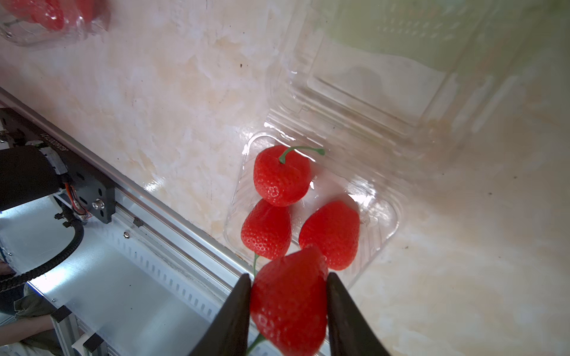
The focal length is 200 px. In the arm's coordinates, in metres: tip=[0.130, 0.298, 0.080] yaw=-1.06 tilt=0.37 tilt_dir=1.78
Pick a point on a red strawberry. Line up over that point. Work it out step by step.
Red strawberry: pixel (290, 304)
Where the gripper would land: (286, 287)
Offset right in the picture ≈ 0.007 m
Offset up in the picture ≈ 0.009 m (measured in the arm's xy plane; from this camera angle, the point appears below the landing spot)
Picture right, in the arm's axes = (cos(yaw), sin(yaw)) = (cos(-1.06), sin(-1.06)) = (0.489, -0.872)
Picture up, in the arm's axes = (-sin(yaw), cos(yaw)) = (0.872, 0.489)
Move = offset right · picture right + offset up · picture up = 0.007 · (0.489, -0.872) + 0.009 · (0.872, 0.489) = (0.011, -0.002) m
Goal = tip + move = (0.130, 0.298) + (0.011, -0.002) = (0.141, 0.296) m
Length of the move = √(0.011² + (-0.002)²) = 0.011 m
Lined up before moving (within 0.02 m)? 0.011 < 0.02, so yes
